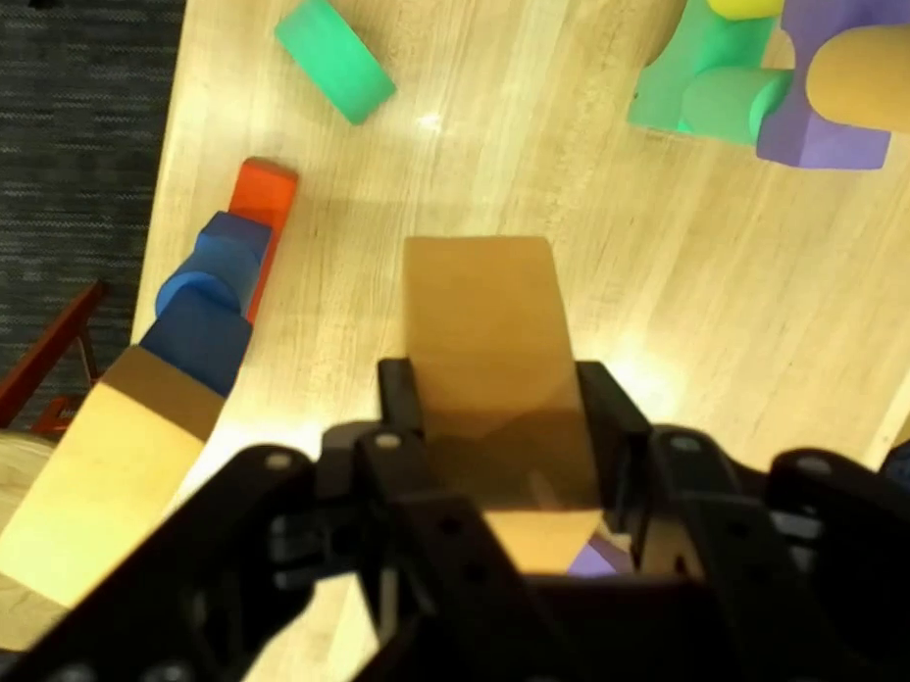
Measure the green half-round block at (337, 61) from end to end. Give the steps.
True size ≈ 7.4 cm
Edge pixels: (294, 11), (376, 106)
Size in the image = sqrt((376 - 294)^2 + (106 - 11)^2) = 125 px
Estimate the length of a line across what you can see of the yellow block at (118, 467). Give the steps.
True size ≈ 8.2 cm
Edge pixels: (39, 593), (179, 371)
Size in the image = sqrt((179 - 39)^2 + (593 - 371)^2) = 262 px
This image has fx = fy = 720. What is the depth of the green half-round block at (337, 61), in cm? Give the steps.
Depth = focal length * true size / size in the image = 720 * 7.4 / 125 = 42.6 cm
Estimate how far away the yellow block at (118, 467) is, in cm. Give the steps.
Depth = focal length * true size / size in the image = 720 * 8.2 / 262 = 22.5 cm
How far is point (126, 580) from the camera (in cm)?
9.0
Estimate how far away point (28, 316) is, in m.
1.493
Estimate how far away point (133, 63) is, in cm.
135.1
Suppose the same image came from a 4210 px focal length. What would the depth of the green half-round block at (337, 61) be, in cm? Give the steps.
Depth = focal length * true size / size in the image = 4210 * 7.4 / 125 = 249.2 cm
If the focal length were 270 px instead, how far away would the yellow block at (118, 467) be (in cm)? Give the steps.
Depth = focal length * true size / size in the image = 270 * 8.2 / 262 = 8.5 cm
